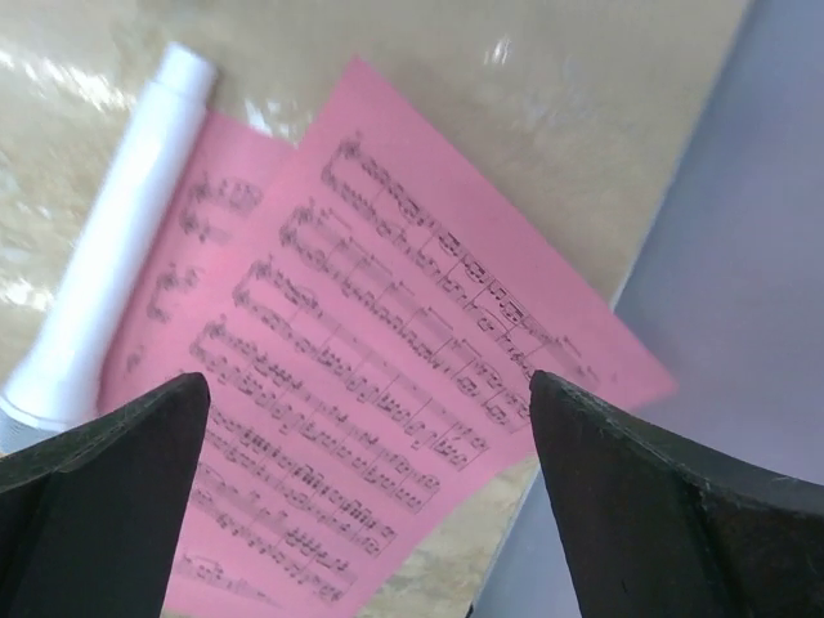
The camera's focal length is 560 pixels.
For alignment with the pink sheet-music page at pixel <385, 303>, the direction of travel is right.
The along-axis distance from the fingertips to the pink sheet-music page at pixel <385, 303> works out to 0.145 m.
